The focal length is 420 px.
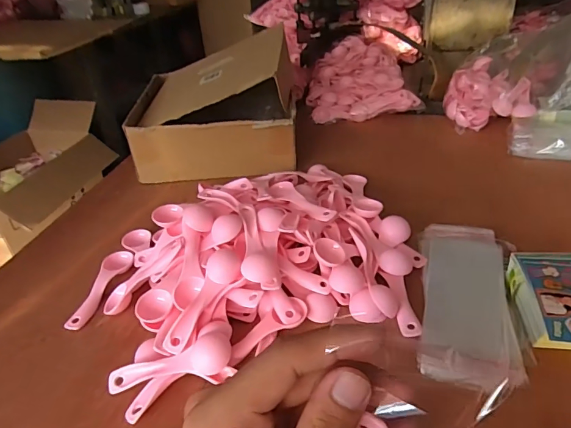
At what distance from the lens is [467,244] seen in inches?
20.15

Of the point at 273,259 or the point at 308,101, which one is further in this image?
the point at 308,101

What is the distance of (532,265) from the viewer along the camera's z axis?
43.3 centimetres

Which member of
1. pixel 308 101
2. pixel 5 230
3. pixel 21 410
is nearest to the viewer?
pixel 21 410

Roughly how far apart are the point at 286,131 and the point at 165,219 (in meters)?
0.256

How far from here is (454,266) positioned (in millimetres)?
482

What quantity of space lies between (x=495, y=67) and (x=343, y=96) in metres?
0.313

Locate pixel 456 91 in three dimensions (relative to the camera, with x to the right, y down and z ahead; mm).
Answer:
(336, -242, 837)

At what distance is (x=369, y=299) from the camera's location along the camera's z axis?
431 mm

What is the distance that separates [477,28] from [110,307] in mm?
1050

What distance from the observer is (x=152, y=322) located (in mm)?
420

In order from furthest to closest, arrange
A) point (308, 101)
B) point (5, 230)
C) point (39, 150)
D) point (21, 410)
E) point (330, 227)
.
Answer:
point (39, 150), point (5, 230), point (308, 101), point (330, 227), point (21, 410)

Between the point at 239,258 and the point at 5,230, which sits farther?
the point at 5,230

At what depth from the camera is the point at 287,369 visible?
165 mm

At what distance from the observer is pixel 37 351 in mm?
438

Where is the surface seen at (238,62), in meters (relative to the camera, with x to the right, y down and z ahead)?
(-0.084, -0.270, 0.758)

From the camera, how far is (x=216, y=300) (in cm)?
43.4

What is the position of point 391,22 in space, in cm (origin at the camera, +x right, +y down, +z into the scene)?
(29.5, -53.1, 117.5)

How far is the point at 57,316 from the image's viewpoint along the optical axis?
0.484 meters

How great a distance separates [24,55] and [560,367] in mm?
2478

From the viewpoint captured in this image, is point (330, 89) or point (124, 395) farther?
point (330, 89)

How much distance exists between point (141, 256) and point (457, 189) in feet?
1.574

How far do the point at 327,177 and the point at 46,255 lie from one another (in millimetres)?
414
